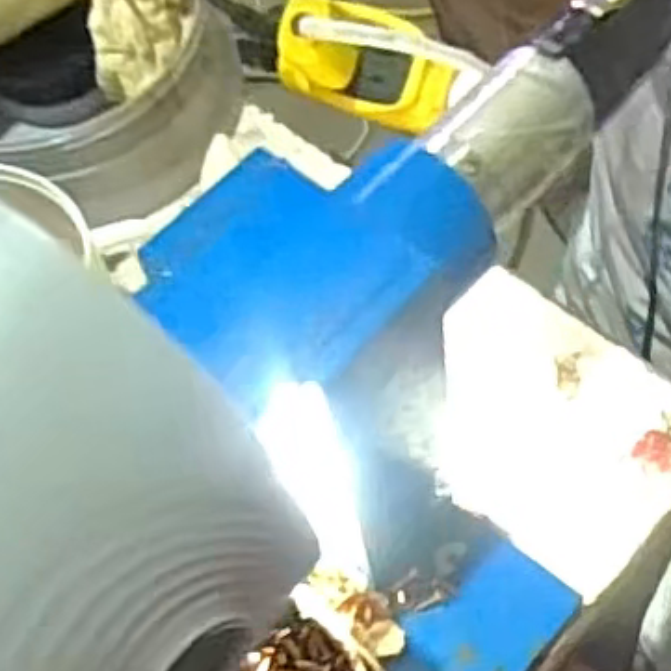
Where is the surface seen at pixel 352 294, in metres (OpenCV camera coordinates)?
(0.005, -0.011, 0.314)

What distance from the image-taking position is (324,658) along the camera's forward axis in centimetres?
37.5

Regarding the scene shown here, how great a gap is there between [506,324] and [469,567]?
122mm

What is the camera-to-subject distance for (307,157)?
57.8 centimetres

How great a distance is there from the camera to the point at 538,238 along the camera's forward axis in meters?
1.368

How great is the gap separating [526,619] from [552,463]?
0.249ft

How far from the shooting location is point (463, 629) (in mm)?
420

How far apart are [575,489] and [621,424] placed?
0.125 ft

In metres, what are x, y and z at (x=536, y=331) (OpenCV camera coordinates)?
(0.091, -0.002, 0.499)

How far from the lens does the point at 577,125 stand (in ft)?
1.245

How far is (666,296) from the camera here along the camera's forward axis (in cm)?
92.0

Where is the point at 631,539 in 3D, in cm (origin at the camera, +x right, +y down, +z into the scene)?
(12.2, 8.4, 44.1)

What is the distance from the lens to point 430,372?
351 mm

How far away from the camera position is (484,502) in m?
0.458

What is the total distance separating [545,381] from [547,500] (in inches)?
2.30

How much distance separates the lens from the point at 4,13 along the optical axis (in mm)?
562

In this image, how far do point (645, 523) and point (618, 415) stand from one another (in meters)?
0.053
